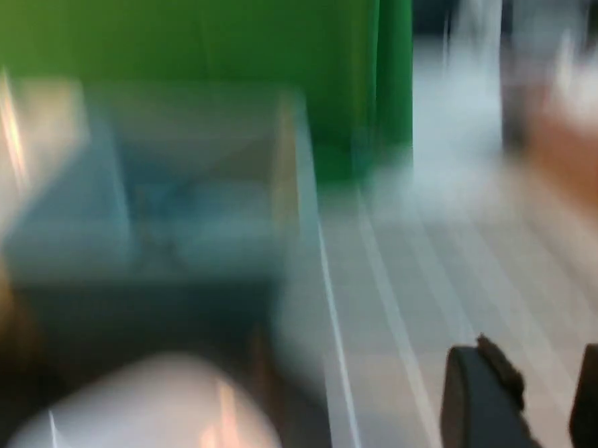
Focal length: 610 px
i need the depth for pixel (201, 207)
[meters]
Close to 0.652 meters.
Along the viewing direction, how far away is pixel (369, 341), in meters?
It's 0.463 meters away.
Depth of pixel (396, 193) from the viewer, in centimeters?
It's roughly 71.1 centimeters from the lens.
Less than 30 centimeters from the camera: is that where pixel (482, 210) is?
No
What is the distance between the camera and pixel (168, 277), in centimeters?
Pixel (168, 277) sits about 40.3 centimeters away.
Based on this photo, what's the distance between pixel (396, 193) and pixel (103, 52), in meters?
Estimated: 0.356 meters.
